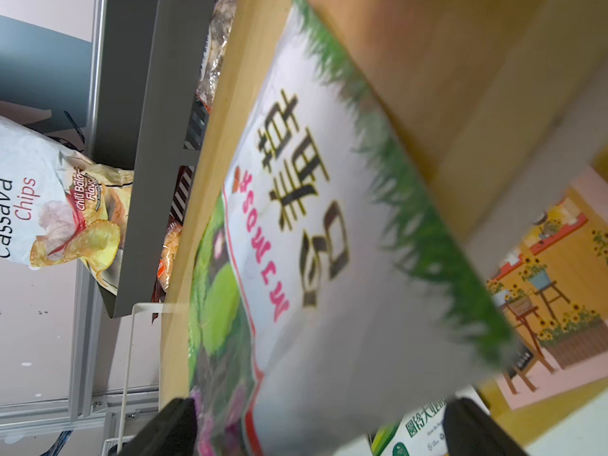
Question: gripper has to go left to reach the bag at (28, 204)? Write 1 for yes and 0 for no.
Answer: 1

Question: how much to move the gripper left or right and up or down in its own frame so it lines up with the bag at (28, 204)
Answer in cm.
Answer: It's 28.3 cm left and 3.3 cm down.

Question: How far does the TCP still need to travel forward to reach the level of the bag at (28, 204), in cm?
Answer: 22.6 cm or so.

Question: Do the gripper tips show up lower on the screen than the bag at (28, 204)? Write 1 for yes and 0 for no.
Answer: 1.

